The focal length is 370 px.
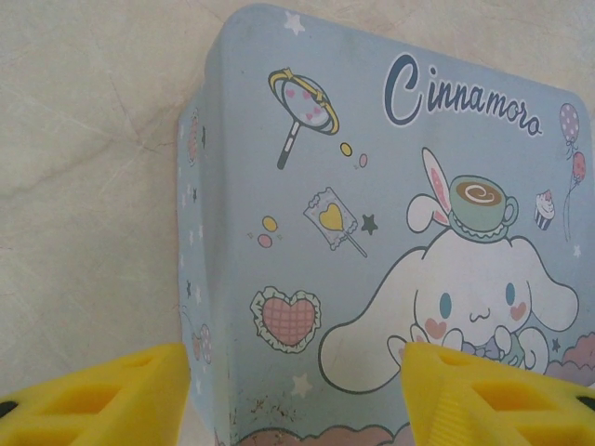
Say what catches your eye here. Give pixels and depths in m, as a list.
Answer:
- tin (372,214): 0.105 m

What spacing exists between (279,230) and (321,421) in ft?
0.163

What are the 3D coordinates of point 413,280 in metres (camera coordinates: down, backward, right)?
(0.017, -0.110, 0.037)

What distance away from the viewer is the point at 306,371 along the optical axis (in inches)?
3.61

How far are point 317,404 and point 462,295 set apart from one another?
6.1cm

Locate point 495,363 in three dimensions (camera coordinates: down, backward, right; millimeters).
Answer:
(29, -76, 42)

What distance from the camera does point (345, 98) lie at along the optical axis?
0.102 meters

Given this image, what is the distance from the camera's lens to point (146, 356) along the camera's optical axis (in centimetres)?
8.2

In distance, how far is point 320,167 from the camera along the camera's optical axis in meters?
0.098

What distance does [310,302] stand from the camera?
94 millimetres

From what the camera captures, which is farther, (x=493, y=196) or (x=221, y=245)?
(x=493, y=196)

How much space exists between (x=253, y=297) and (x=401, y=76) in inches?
3.13

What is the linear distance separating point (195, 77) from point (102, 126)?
1.75 inches

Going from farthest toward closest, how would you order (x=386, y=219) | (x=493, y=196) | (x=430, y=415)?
(x=493, y=196), (x=386, y=219), (x=430, y=415)

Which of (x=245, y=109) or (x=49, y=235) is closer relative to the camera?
(x=245, y=109)

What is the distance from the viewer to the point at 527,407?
6.7 centimetres

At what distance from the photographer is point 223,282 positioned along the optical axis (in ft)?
0.293

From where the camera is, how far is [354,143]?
10.3cm
